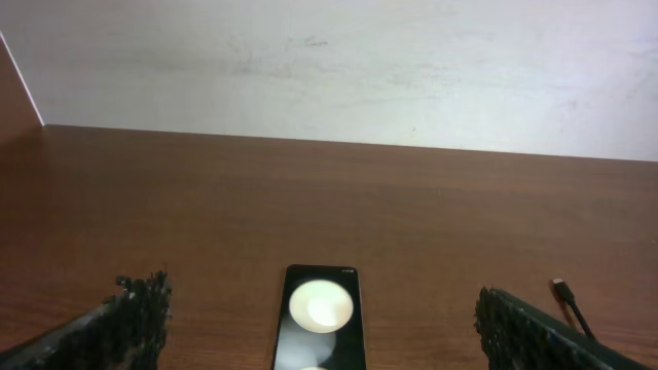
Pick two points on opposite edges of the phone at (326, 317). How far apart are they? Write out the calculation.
Physical span ~ 7.2 cm
Edges: (279, 317), (361, 317)
Span in pixels = 361 - 279 = 82 px
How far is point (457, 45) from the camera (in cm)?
53.9
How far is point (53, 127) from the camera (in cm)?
62.9
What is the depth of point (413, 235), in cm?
40.1
